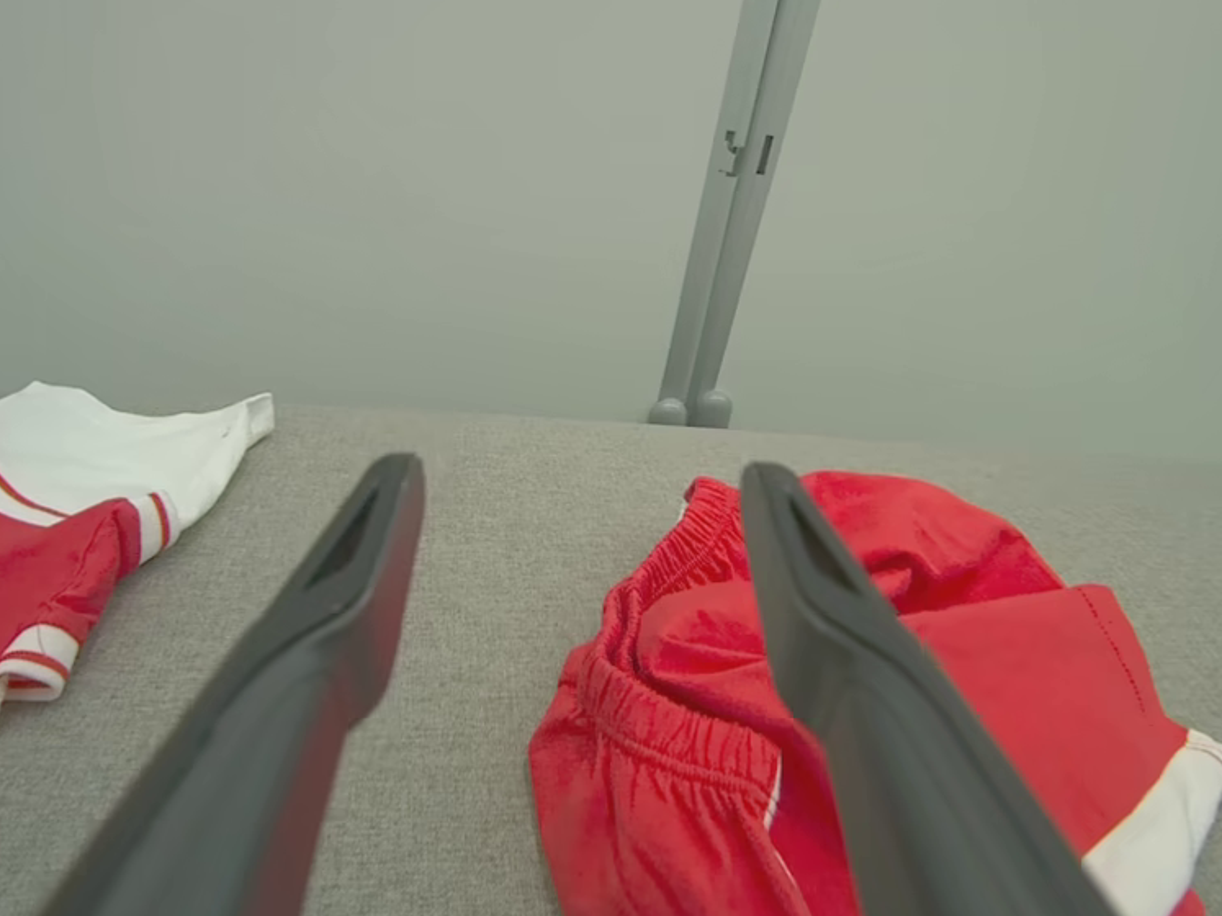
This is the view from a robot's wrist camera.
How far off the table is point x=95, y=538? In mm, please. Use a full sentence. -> Point x=95, y=538 is 27 millimetres above the table.
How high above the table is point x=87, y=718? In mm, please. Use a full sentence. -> Point x=87, y=718 is 0 millimetres above the table.
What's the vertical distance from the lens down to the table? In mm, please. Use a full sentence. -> The lens's height over the table is 211 millimetres.
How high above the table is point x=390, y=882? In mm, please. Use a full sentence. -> Measured up from the table, point x=390, y=882 is at 0 millimetres.
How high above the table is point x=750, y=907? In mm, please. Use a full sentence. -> Measured up from the table, point x=750, y=907 is at 36 millimetres.
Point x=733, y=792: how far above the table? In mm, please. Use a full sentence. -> Relative to the table, the height of point x=733, y=792 is 46 millimetres.
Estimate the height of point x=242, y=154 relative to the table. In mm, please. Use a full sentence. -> Relative to the table, the height of point x=242, y=154 is 49 millimetres.
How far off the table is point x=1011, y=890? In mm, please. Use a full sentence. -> Measured up from the table, point x=1011, y=890 is at 160 millimetres.
